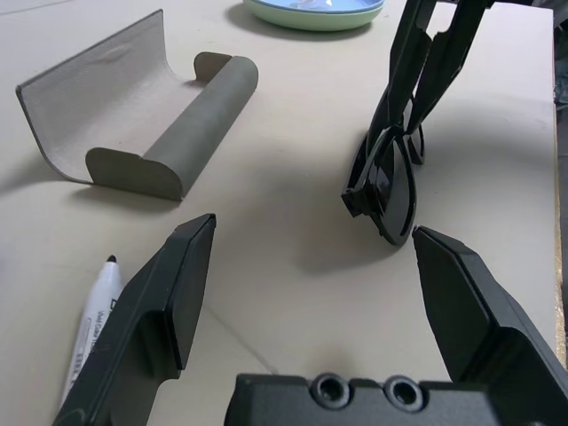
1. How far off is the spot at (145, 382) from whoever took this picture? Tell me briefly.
Depth: 3.1 inches.
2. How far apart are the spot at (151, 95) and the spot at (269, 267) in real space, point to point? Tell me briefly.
Around 7.6 inches.
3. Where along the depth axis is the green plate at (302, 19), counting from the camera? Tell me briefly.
15.9 inches or so.
